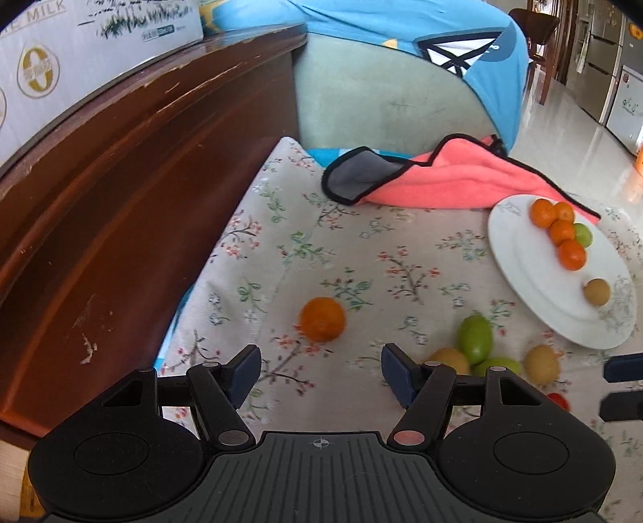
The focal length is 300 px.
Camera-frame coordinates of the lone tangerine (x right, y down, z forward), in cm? (0.0, 2.7, 19.6)
